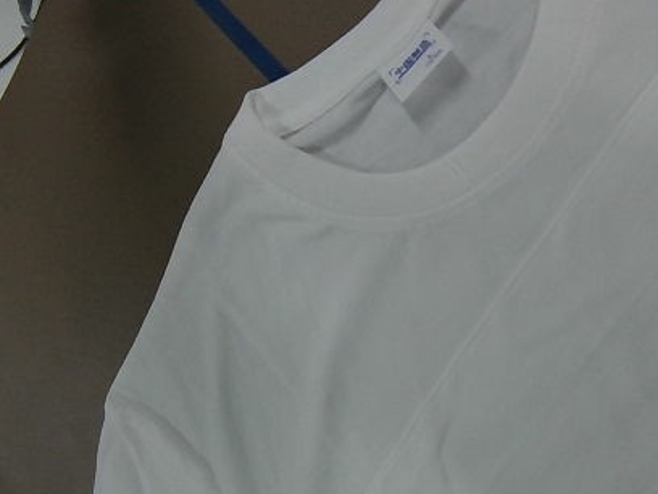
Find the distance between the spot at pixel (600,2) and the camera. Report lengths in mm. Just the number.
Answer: 292
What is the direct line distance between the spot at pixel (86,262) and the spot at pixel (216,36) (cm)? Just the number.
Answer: 15.1
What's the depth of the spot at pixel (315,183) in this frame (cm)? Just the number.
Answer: 35.5
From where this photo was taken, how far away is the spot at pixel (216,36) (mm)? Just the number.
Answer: 393
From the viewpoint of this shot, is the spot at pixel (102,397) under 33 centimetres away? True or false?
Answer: false
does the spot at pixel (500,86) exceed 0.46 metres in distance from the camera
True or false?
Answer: false
